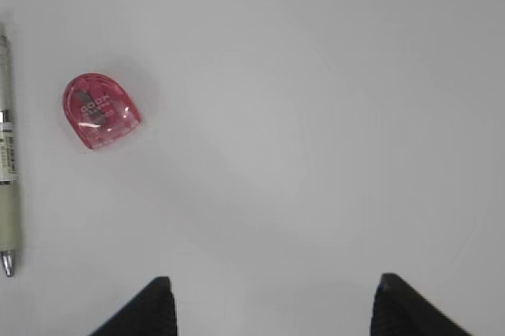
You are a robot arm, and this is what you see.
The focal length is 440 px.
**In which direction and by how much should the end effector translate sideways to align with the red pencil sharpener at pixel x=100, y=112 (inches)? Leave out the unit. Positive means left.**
+3.9

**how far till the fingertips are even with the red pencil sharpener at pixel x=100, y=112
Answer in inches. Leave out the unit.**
6.5

